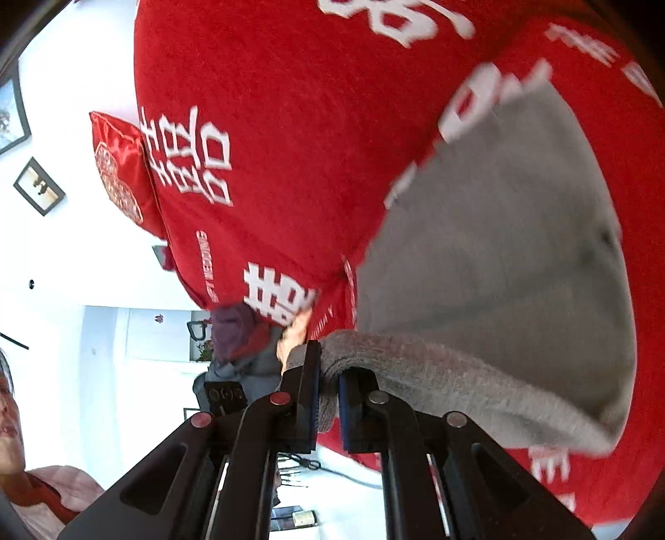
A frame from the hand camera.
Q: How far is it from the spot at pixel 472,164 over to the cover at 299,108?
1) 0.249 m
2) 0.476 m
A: 1
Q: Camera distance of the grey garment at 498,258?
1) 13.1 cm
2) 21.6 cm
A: 2
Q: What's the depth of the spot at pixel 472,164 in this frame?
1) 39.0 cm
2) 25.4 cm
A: 2
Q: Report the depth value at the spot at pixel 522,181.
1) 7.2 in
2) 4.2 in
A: 1
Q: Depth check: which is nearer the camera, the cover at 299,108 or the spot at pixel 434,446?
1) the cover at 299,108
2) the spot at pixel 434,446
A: 2
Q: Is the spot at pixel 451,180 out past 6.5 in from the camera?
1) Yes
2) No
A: 1
